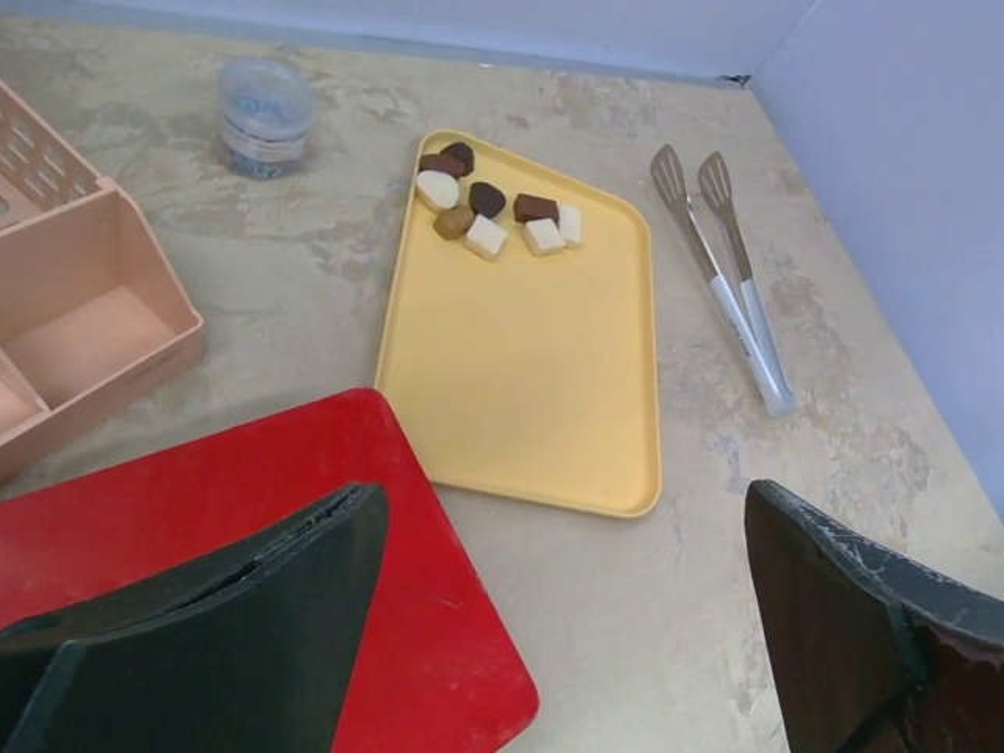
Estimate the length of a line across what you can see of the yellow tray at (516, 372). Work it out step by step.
Real size ≈ 22.1 cm
Edges: (391, 297), (655, 347)
Apparent size = √((655 − 391)² + (347 − 297)²) = 269 px
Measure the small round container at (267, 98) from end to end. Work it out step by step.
Real size ≈ 7.5 cm
Edges: (266, 60), (266, 178)
Apparent size = 178 − 60 = 118 px
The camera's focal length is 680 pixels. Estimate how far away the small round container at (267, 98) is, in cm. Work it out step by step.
Distance from the camera = focal length × real size / apparent size = 680 × 7.5 / 118 = 43.2 cm
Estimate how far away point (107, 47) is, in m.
0.452
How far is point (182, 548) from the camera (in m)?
0.293
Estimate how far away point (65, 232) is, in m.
0.320
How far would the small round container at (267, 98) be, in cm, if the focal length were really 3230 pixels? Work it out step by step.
Distance from the camera = focal length × real size / apparent size = 3230 × 7.5 / 118 = 205.3 cm
